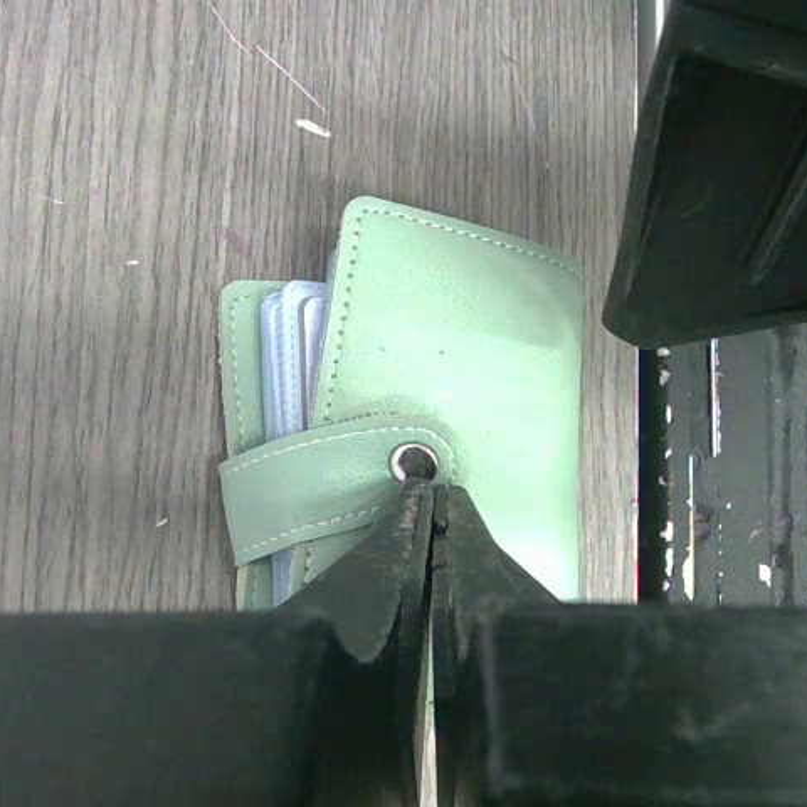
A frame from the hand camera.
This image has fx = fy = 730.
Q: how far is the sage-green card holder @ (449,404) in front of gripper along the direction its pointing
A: 1.7 cm
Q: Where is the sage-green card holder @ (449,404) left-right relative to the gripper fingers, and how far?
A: 0.5 cm to the right
